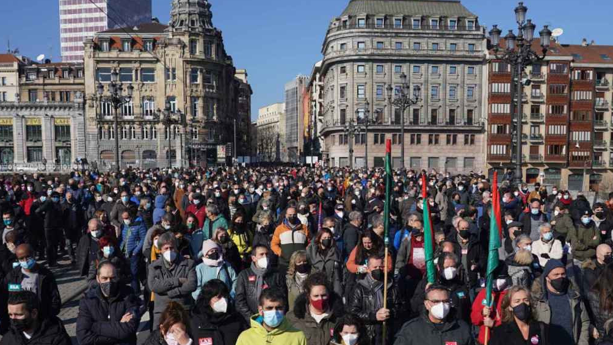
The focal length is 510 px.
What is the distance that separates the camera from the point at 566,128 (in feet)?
210

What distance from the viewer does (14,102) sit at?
67.3 m

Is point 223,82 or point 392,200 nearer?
point 392,200

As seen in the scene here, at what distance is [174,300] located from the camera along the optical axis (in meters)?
6.04

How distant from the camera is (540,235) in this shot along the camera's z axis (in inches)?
299

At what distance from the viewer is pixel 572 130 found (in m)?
64.7

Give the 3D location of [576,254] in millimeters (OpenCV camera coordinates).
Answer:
(4590, 1393, 8672)

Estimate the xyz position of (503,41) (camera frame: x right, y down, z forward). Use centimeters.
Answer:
(2571, -1706, 6644)

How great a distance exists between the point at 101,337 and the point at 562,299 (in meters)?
4.59

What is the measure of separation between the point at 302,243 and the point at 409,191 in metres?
7.62

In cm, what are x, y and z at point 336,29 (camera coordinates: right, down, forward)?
(389, -1886, 6685)

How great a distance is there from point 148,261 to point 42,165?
5576 centimetres

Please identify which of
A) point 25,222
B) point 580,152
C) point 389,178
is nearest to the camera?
point 389,178

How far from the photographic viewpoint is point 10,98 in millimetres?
76365

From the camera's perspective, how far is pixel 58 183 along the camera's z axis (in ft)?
63.9

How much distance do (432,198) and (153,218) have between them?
23.2 ft

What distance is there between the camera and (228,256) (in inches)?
287

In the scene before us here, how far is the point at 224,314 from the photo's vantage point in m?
4.49

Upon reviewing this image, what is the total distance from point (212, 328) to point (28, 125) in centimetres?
7412

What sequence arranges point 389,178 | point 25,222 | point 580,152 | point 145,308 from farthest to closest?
point 580,152
point 25,222
point 145,308
point 389,178

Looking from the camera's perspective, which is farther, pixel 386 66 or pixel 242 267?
pixel 386 66

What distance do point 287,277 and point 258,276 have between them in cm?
36

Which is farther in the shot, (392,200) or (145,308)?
(392,200)
